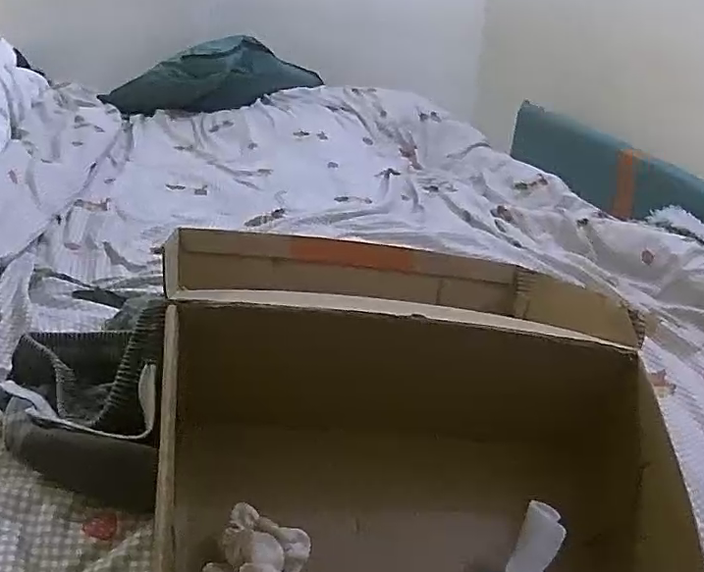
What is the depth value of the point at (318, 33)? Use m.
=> about 1.709m
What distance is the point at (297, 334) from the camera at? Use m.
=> about 0.308m
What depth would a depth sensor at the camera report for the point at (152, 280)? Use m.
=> about 0.636m
